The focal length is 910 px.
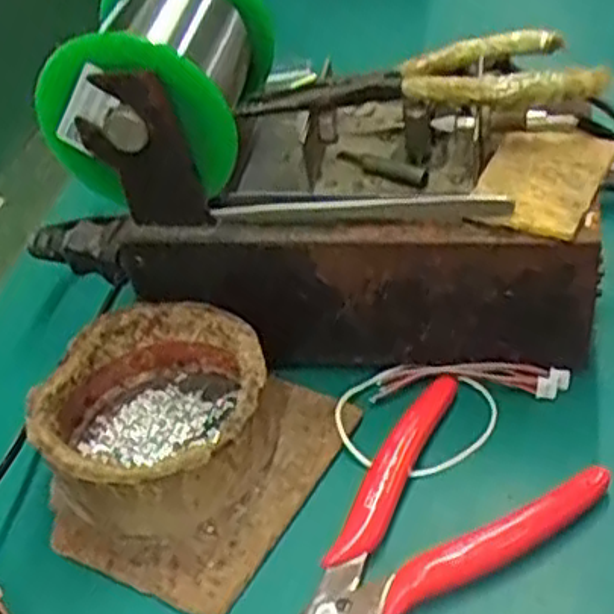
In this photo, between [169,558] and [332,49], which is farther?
[332,49]

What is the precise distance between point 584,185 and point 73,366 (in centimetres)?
20.1

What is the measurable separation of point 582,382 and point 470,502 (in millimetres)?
72

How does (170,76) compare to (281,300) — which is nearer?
(170,76)

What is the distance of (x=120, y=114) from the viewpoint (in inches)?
12.42

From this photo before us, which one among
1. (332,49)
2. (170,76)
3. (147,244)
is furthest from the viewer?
(332,49)

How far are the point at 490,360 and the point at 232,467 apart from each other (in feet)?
0.364

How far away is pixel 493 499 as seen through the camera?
31.7 cm

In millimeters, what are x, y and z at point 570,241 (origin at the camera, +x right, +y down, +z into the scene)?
(91, -22, 308)

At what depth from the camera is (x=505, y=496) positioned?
1.040ft

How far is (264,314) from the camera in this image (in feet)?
1.178

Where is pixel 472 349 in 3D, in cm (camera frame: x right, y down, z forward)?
(6.5, 1.7, 35.2)

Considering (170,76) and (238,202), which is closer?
(170,76)

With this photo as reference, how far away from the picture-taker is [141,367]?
37.3 cm

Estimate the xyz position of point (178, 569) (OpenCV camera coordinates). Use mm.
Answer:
(-44, 90, 311)

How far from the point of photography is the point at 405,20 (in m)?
0.722

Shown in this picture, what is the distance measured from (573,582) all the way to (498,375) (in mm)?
89

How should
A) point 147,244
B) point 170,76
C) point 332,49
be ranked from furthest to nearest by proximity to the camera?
point 332,49 → point 147,244 → point 170,76

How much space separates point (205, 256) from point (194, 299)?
2.0 cm

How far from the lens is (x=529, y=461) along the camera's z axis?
327 millimetres

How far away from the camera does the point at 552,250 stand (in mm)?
311

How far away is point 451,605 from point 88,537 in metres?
0.132

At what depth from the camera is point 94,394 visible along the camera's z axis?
367 millimetres
